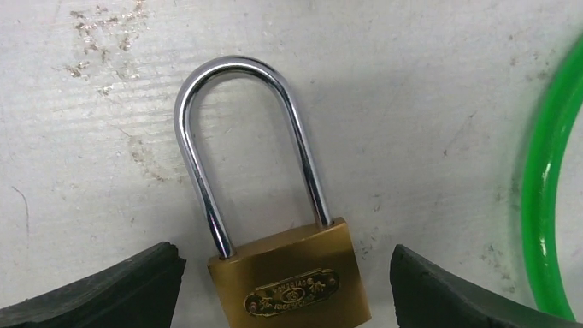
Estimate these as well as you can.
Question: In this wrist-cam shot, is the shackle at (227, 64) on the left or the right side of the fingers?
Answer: left

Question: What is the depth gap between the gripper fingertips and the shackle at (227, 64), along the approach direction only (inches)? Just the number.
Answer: 1.8

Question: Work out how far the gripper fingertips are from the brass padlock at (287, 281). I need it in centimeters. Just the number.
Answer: 1.2

